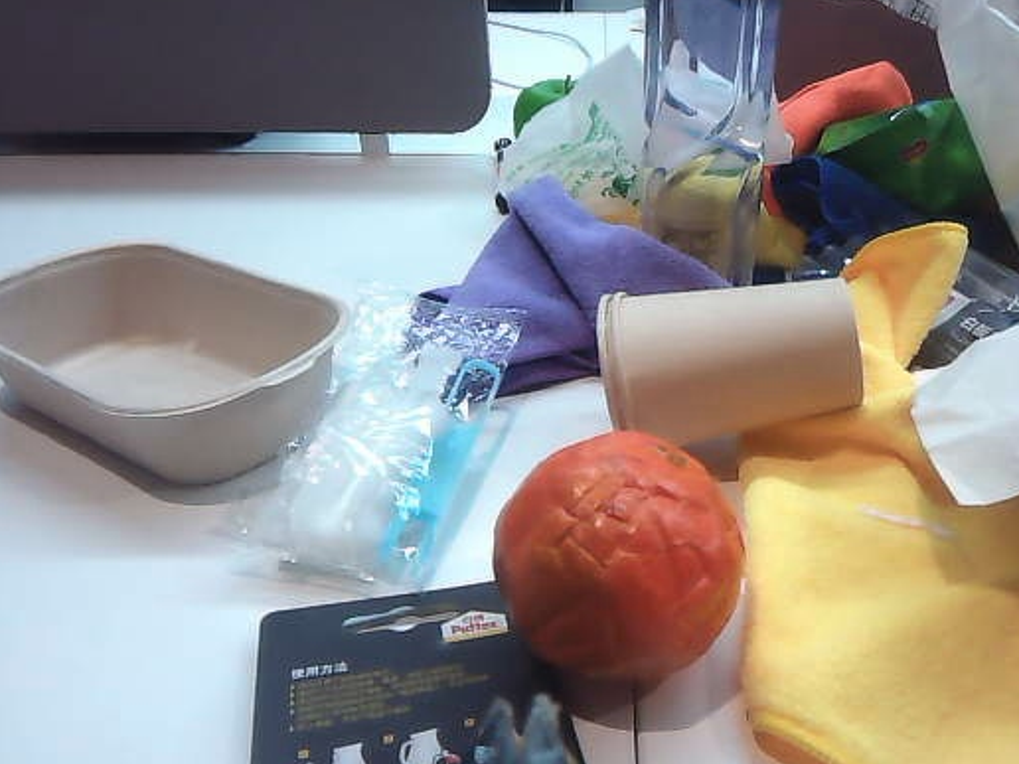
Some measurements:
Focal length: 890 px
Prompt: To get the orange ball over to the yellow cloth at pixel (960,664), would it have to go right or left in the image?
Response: right

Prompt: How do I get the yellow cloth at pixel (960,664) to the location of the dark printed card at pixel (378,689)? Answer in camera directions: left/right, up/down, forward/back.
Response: left: 18.0 cm, down: 0.5 cm, back: 0.9 cm

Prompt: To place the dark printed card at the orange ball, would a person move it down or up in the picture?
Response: up

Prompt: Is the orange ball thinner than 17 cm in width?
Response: yes

